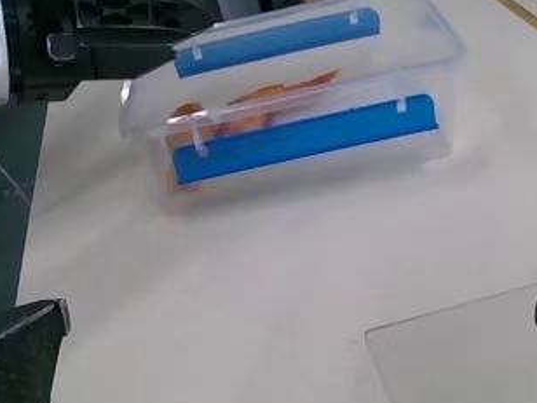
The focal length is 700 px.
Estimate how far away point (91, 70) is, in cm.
36.4
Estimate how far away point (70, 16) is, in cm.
35.0
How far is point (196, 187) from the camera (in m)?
0.442
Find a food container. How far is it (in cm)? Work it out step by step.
Position in the image: (333, 86)
Endpoints: (134, 137), (461, 59)
Apparent span = √((461 - 134)² + (137 - 59)²) = 336 px
True span ≈ 18.3 cm
Depth = focal length × true span / apparent span = 700 × 18.3 / 336 = 38.1 cm
